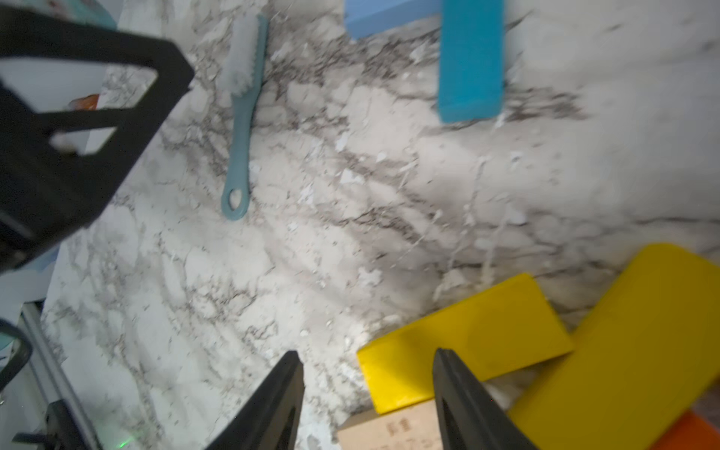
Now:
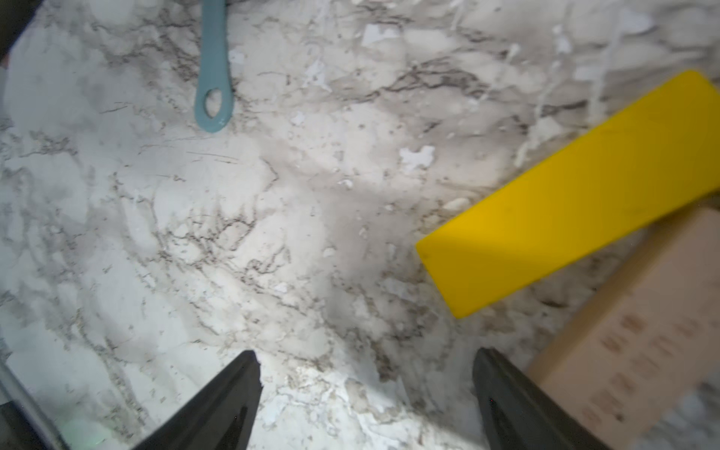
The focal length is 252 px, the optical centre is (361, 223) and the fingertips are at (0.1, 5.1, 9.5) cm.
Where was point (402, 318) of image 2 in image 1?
[351, 397]
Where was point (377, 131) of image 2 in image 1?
[345, 250]
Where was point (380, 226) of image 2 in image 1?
[341, 322]
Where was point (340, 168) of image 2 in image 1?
[318, 271]
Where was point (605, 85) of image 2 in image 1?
[494, 256]
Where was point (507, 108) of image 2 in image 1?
[431, 255]
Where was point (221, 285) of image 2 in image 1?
[227, 341]
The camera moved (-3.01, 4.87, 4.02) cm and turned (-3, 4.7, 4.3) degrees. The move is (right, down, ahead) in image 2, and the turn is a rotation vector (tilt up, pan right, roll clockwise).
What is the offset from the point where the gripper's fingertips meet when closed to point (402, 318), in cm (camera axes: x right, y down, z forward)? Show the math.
Same point in image 1: (351, 397)
Lens distortion: small, but non-square pixels can throw off triangulation
Depth ≈ 11.2 cm
Right of the camera ≈ 1.8 cm
Down from the camera ≈ 3.9 cm
Offset = (right, down, depth) - fingertips = (1.8, 3.9, 11.2) - (0.1, 5.1, 9.5) = (1.7, -1.2, 1.7) cm
Between the fingers? no
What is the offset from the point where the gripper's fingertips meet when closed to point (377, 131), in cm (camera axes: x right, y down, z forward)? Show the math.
Same point in image 1: (345, 250)
Lens distortion: small, but non-square pixels can throw off triangulation
Depth ≈ 11.8 cm
Right of the camera ≈ 0.8 cm
Down from the camera ≈ -4.0 cm
Offset = (right, down, depth) - fingertips = (0.8, -4.0, 11.8) - (0.1, 5.1, 9.5) = (0.7, -9.1, 2.3) cm
Between the fingers? no
